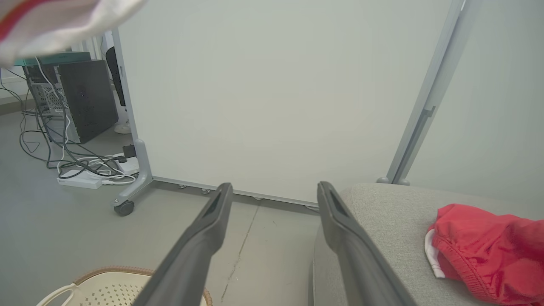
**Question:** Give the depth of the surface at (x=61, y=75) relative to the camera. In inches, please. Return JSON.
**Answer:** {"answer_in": 42.2}

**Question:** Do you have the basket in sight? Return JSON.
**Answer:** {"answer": true}

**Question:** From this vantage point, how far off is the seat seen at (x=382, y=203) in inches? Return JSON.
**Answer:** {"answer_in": 15.8}

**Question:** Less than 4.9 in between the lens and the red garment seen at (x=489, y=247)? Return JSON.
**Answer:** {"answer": false}

